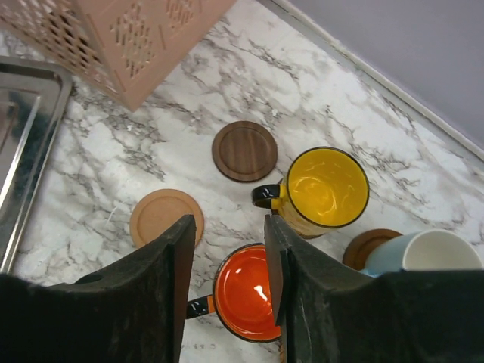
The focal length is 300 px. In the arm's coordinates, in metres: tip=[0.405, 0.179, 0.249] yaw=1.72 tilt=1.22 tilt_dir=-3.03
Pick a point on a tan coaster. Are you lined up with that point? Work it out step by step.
Tan coaster: pixel (163, 206)
Going straight down, the gripper lands at: (217, 259)
Offset right in the image ≈ -0.069 m
Offset up in the image ≈ 0.065 m
Image right, in the arm's axes = (cos(yaw), sin(yaw)) = (cos(1.72), sin(1.72)) = (-0.149, 0.989)
Image up, in the arm's axes = (-sin(yaw), cos(yaw)) = (-0.989, -0.149)
Move = offset right × image right + offset up × image up = -0.069 × (-0.149, 0.989) + 0.065 × (-0.989, -0.149) = (-0.054, -0.078) m
New position = tip + move = (0.405, 0.179) + (-0.054, -0.078) = (0.351, 0.101) m
Length of the move = √((-0.054)² + (-0.078)²) = 0.095 m
Lined up (within 0.02 m)? 0.095 ≥ 0.02, so no
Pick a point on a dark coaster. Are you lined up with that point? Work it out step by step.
Dark coaster: pixel (244, 147)
Going straight down, the gripper lands at: (217, 259)
Offset right in the image ≈ 0.034 m
Offset up in the image ≈ 0.148 m
Image right, in the arm's axes = (cos(yaw), sin(yaw)) = (cos(1.72), sin(1.72)) = (-0.149, 0.989)
Image up, in the arm's axes = (-sin(yaw), cos(yaw)) = (-0.989, -0.149)
Move = offset right × image right + offset up × image up = 0.034 × (-0.149, 0.989) + 0.148 × (-0.989, -0.149) = (-0.151, 0.012) m
New position = tip + move = (0.405, 0.179) + (-0.151, 0.012) = (0.254, 0.191) m
Length of the move = √((-0.151)² + 0.012²) = 0.151 m
Lined up (within 0.02 m)? 0.151 ≥ 0.02, so no
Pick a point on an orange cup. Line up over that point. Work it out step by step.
Orange cup: pixel (239, 300)
Going straight down, the gripper lands at: (217, 259)
Offset right in the image ≈ 0.025 m
Offset up in the image ≈ -0.047 m
Image right, in the arm's axes = (cos(yaw), sin(yaw)) = (cos(1.72), sin(1.72)) = (-0.149, 0.989)
Image up, in the arm's axes = (-sin(yaw), cos(yaw)) = (-0.989, -0.149)
Move = offset right × image right + offset up × image up = 0.025 × (-0.149, 0.989) + (-0.047) × (-0.989, -0.149) = (0.043, 0.032) m
New position = tip + move = (0.405, 0.179) + (0.043, 0.032) = (0.448, 0.211) m
Length of the move = √(0.043² + 0.032²) = 0.054 m
Already lined up (within 0.02 m)? 0.054 ≥ 0.02, so no
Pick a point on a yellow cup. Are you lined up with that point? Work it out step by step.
Yellow cup: pixel (321, 196)
Going straight down, the gripper lands at: (217, 259)
Offset right in the image ≈ 0.132 m
Offset up in the image ≈ 0.077 m
Image right, in the arm's axes = (cos(yaw), sin(yaw)) = (cos(1.72), sin(1.72)) = (-0.149, 0.989)
Image up, in the arm's axes = (-sin(yaw), cos(yaw)) = (-0.989, -0.149)
Move = offset right × image right + offset up × image up = 0.132 × (-0.149, 0.989) + 0.077 × (-0.989, -0.149) = (-0.096, 0.119) m
New position = tip + move = (0.405, 0.179) + (-0.096, 0.119) = (0.309, 0.298) m
Length of the move = √((-0.096)² + 0.119²) = 0.153 m
Lined up (within 0.02 m)? 0.153 ≥ 0.02, so no
